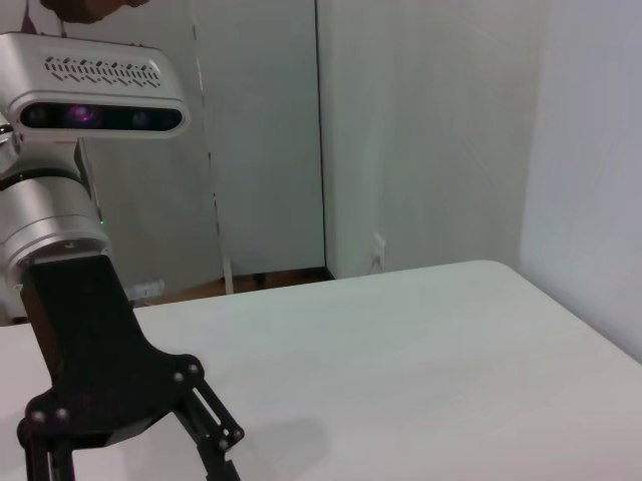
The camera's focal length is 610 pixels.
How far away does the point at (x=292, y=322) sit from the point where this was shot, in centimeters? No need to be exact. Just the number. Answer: 62
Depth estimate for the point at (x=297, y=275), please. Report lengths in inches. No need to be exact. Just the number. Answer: 84
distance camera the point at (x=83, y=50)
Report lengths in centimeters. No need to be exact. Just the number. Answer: 28
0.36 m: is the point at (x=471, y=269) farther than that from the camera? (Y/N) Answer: Y
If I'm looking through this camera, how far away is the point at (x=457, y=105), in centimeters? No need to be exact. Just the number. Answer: 104
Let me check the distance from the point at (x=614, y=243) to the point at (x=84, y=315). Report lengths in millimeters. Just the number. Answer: 484
